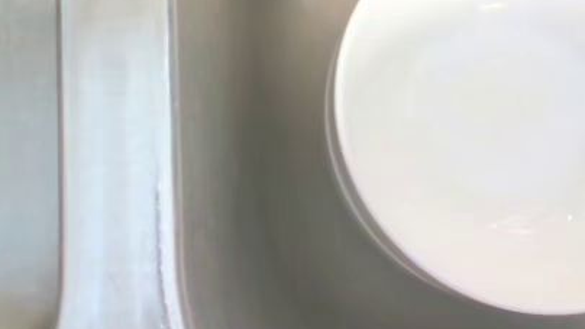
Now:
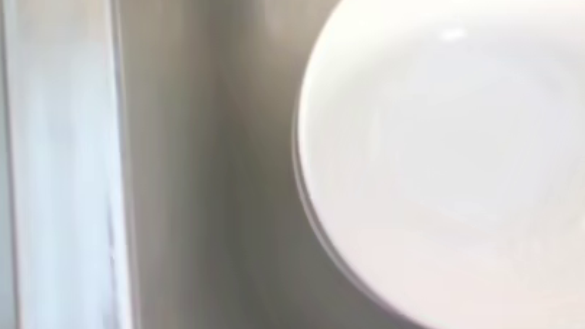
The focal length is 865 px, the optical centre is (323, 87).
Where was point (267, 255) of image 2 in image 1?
[290, 224]
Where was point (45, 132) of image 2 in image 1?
[101, 62]
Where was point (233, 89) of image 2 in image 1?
[265, 55]
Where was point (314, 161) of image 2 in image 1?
[351, 122]
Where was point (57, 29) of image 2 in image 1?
out of view
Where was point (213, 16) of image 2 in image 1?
out of view
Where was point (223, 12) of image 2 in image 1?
out of view
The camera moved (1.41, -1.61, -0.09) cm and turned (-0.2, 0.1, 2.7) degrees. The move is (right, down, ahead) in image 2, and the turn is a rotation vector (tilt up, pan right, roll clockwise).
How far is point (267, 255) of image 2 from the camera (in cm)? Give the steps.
In image 1: (290, 224)
Lens distortion: small
Corrected for the turn = (290, 224) rotated by (0.2, -0.1, -2.7) degrees = (295, 222)
Disparity in y = 222 - 255 = -33 px
Pixels from centre = 222 - 87 = 135 px
Depth = (focal length × move down - pixels from centre × move ahead) / disparity = (865 × (-1.61) - 135 × (-0.09)) / (-33) = (-1392.65 - (-12.15)) / (-33) = -1380.5 / (-33) = 41.8 cm
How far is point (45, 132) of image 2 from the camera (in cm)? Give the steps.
In image 1: (101, 62)
Lens distortion: small
Corrected for the turn = (101, 62) rotated by (0.2, -0.1, -2.7) degrees = (98, 69)
Disparity in y = 69 - 132 = -63 px
Pixels from centre = 69 - 87 = -18 px
Depth = (focal length × move down - pixels from centre × move ahead) / disparity = (865 × (-1.61) - (-18) × (-0.09)) / (-63) = (-1392.65 - 1.62) / (-63) = -1394.27 / (-63) = 22.1 cm
